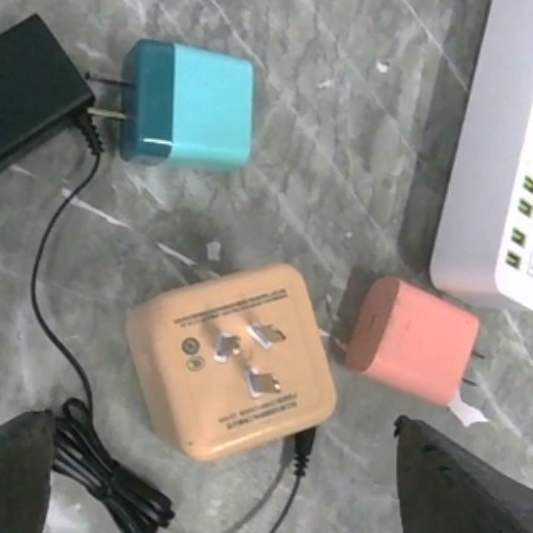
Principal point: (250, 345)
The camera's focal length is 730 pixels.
Question: What would the coordinates of the black plug be in the camera's reference frame (x right, y down, z forward), in cm?
Answer: (-8.3, -8.4, 24.5)

